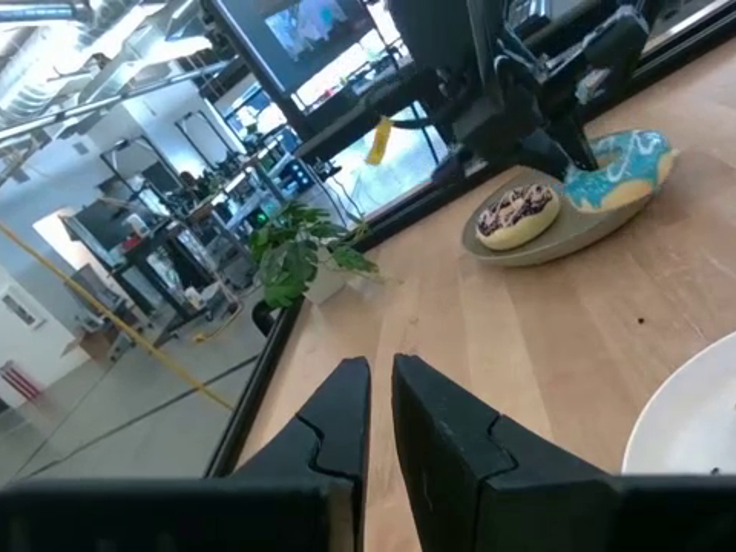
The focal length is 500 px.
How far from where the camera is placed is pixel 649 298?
1.078ft

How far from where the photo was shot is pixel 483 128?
0.349 meters

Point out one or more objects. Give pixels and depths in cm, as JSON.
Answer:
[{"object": "brown sprinkled donut", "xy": [514, 213], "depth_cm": 47.6}]

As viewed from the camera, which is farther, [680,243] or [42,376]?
[42,376]

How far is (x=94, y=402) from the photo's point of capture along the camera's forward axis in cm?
369.2

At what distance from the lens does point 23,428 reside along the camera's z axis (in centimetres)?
372.2

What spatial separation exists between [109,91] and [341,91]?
3693 millimetres

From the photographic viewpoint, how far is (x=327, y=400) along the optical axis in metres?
0.080

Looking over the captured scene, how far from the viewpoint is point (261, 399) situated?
0.540 m

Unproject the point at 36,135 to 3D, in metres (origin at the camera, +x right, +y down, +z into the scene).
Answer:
(-2.640, -1.117, 3.728)

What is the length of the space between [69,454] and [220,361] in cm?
123.1

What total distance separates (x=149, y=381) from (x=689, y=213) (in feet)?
11.633

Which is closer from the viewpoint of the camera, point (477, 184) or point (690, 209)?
point (690, 209)

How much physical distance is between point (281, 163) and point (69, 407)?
2.486 metres

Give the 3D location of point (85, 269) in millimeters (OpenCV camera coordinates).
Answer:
(-2270, -55, 3795)

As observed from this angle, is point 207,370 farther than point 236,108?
No

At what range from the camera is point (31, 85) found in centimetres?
346.4

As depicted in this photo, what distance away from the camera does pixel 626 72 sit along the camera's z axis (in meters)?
0.600
